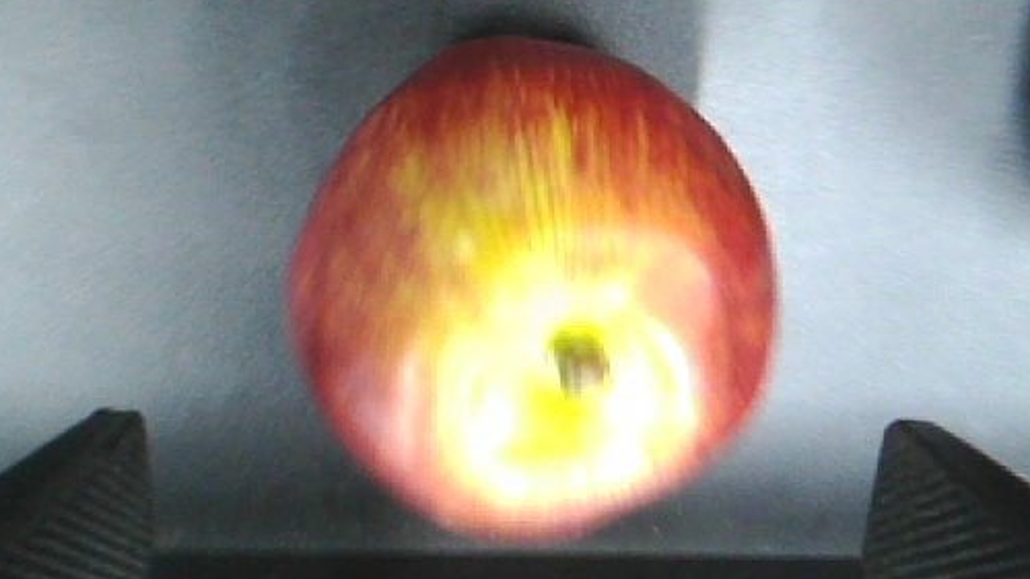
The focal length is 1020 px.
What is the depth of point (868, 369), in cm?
22.9
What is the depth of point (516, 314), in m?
0.13
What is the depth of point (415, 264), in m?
0.13
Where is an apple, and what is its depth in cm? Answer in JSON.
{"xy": [532, 291], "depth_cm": 12.8}
